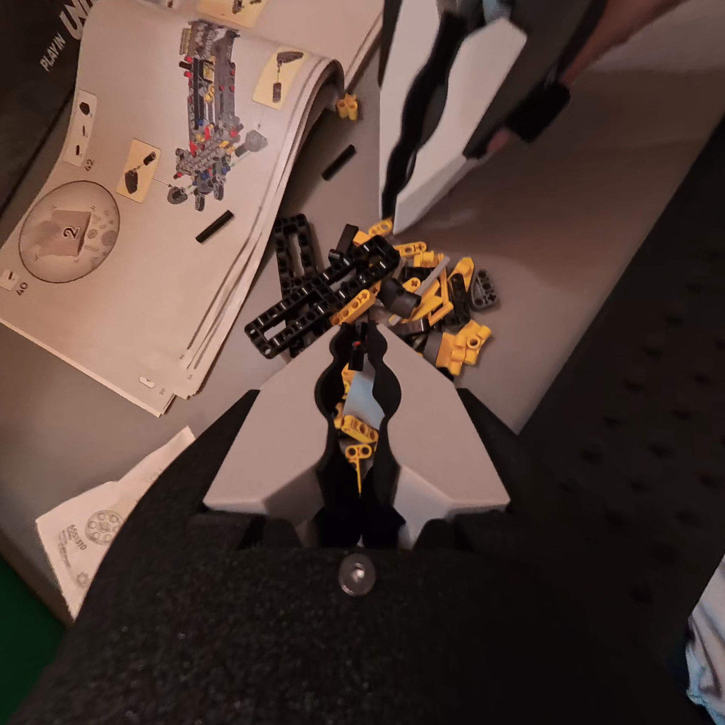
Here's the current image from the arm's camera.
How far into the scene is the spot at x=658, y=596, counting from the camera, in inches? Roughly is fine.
6
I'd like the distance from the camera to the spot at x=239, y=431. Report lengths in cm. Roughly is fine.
8
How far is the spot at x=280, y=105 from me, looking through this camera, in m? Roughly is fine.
0.20
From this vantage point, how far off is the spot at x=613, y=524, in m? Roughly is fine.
0.15
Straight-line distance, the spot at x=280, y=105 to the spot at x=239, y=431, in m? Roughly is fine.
0.22
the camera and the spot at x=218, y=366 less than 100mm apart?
No.
